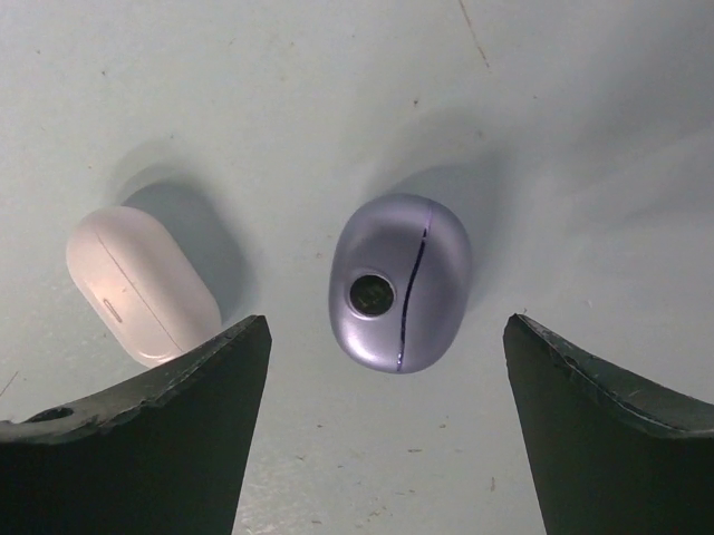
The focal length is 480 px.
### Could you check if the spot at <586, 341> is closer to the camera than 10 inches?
Yes

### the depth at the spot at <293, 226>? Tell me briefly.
Its depth is about 7.2 inches.

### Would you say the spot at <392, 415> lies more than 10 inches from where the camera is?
No

